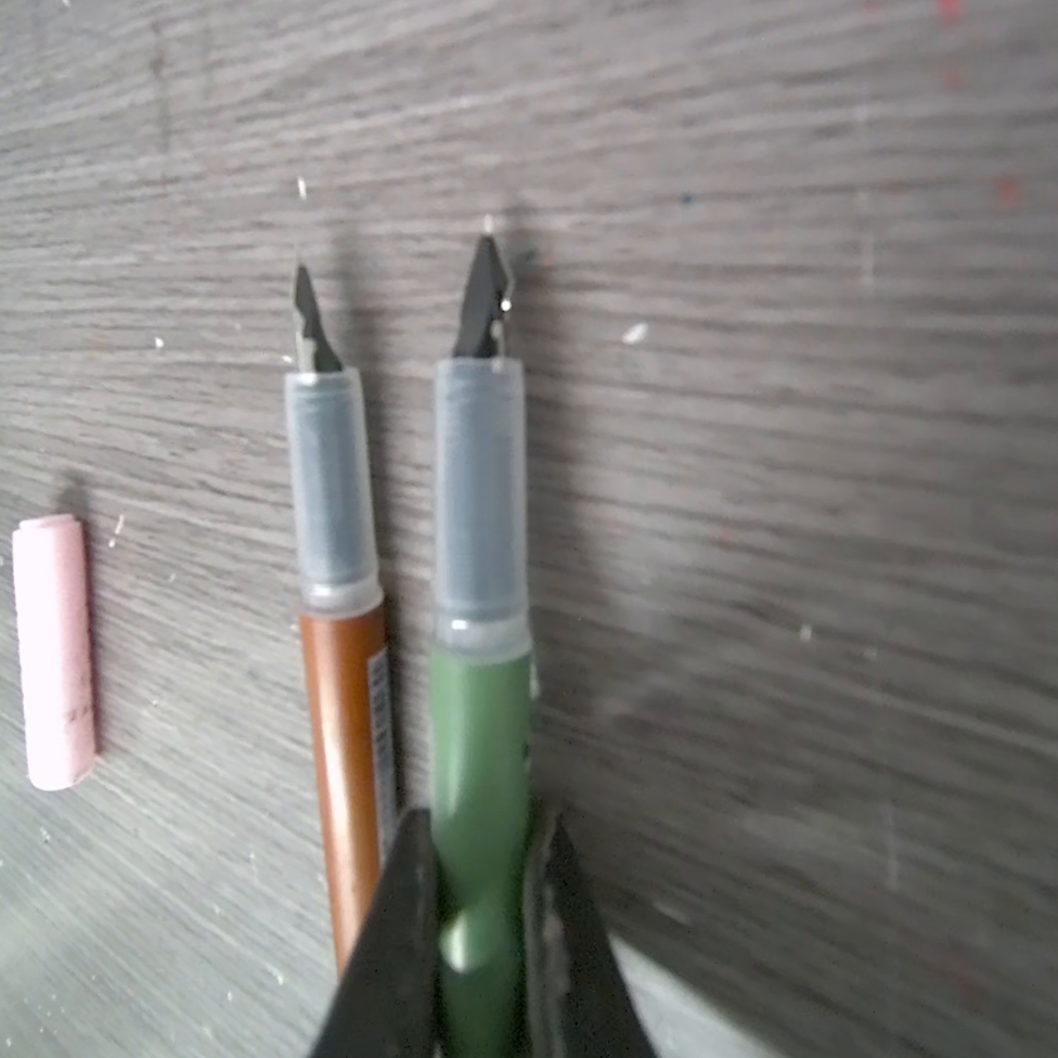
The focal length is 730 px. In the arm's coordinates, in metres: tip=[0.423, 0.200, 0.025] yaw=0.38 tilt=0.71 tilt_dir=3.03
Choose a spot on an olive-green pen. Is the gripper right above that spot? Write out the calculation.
Olive-green pen: pixel (477, 718)
Spot straight below the gripper: (505, 814)
Offset right in the image ≈ 0.007 m (measured in the arm's xy plane; from this camera angle, the point appears left of the landing spot)
Offset up in the image ≈ 0.023 m
Image right, in the arm's axes = (cos(yaw), sin(yaw)) = (cos(0.38), sin(0.38)) = (0.929, 0.371)
Image up, in the arm's axes = (-sin(yaw), cos(yaw)) = (-0.371, 0.929)
Move = offset right × image right + offset up × image up = 0.007 × (0.929, 0.371) + 0.023 × (-0.371, 0.929) = (-0.002, 0.024) m
New position = tip + move = (0.423, 0.200) + (-0.002, 0.024) = (0.421, 0.224) m
Length of the move = √((-0.002)² + 0.024²) = 0.024 m
Lined up (within 0.02 m)? 0.024 ≥ 0.02, so no
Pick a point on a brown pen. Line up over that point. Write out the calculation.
Brown pen: pixel (348, 694)
Spot straight below the gripper: (505, 814)
Offset right in the image ≈ -0.019 m
Offset up in the image ≈ 0.015 m
Image right, in the arm's axes = (cos(yaw), sin(yaw)) = (cos(0.38), sin(0.38)) = (0.929, 0.371)
Image up, in the arm's axes = (-sin(yaw), cos(yaw)) = (-0.371, 0.929)
Move = offset right × image right + offset up × image up = -0.019 × (0.929, 0.371) + 0.015 × (-0.371, 0.929) = (-0.023, 0.007) m
New position = tip + move = (0.423, 0.200) + (-0.023, 0.007) = (0.400, 0.207) m
Length of the move = √((-0.023)² + 0.007²) = 0.024 m
Lined up to begin with (within 0.02 m)? 0.024 ≥ 0.02, so no
